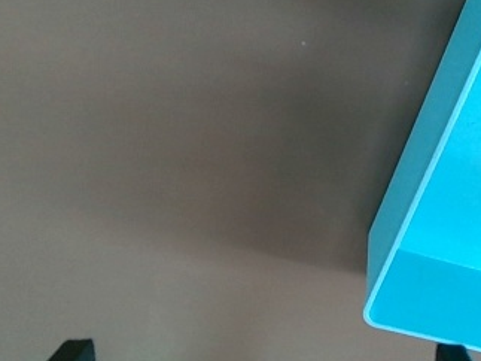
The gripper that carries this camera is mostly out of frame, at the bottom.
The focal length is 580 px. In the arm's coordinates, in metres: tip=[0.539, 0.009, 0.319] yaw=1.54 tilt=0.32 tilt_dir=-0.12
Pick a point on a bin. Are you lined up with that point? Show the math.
Bin: pixel (425, 161)
Spot straight below the gripper: (301, 51)
Gap right in the image ≈ 0.088 m
Gap up in the image ≈ -0.054 m
Image right, in the arm's axes = (cos(yaw), sin(yaw)) = (cos(1.54), sin(1.54)) = (0.031, 1.000)
Image up, in the arm's axes = (-sin(yaw), cos(yaw)) = (-1.000, 0.031)
Move = gap right × image right + gap up × image up = 0.088 × (0.031, 1.000) + (-0.054) × (-1.000, 0.031) = (0.057, 0.086) m
Goal = tip + move = (0.539, 0.009) + (0.057, 0.086) = (0.596, 0.095) m
Length of the move = √(0.057² + 0.086²) = 0.103 m
Lined up (within 0.02 m)? 0.103 ≥ 0.02, so no
